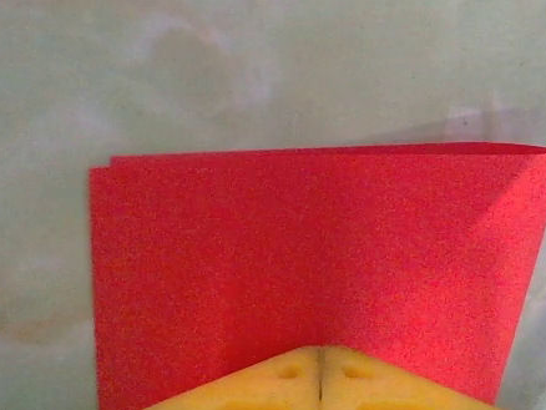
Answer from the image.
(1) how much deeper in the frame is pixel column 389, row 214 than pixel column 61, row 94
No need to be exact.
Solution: I'd say 3 cm.
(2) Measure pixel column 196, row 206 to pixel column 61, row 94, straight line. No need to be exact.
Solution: roughly 2 cm
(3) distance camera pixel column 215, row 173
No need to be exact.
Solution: The camera is 7 cm from pixel column 215, row 173.
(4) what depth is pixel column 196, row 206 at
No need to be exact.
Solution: Depth: 7 cm.
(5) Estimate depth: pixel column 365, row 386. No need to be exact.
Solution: Close to 7 cm.
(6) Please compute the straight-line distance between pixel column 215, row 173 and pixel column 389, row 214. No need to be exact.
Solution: Roughly 4 cm.
